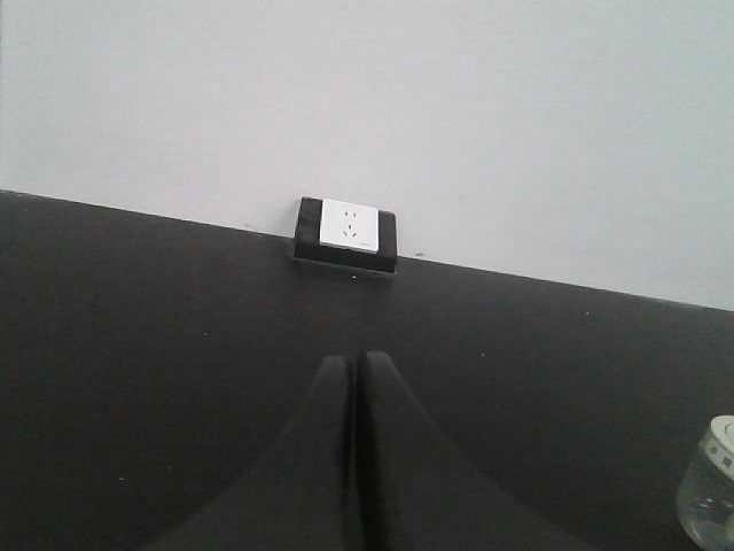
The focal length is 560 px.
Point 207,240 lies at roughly 779 mm from the camera.
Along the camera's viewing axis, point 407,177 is 855 mm out.
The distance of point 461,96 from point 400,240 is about 232 mm.
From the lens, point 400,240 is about 889 mm away.
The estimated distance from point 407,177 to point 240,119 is 258 mm.
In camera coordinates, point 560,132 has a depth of 852 mm.
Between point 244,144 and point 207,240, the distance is 150 mm.
